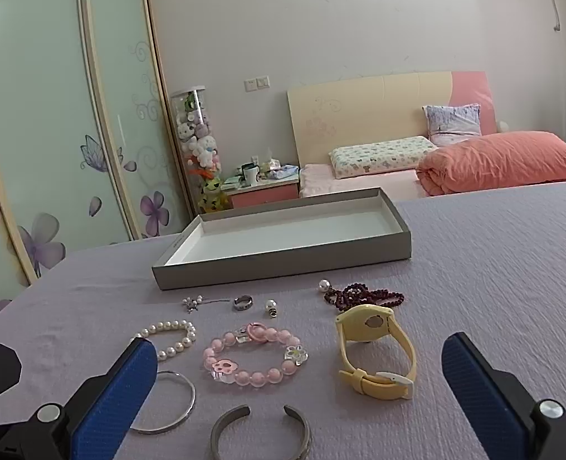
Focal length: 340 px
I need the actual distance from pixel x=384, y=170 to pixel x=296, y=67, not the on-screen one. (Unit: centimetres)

About 98.8 cm.

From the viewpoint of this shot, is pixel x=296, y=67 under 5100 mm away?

Yes.

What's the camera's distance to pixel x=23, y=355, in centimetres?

About 33.3 cm.

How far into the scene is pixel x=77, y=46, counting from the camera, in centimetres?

About 134.1 cm.

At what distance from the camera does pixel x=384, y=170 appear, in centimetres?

About 190.1 cm.

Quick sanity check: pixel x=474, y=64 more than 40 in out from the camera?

Yes.

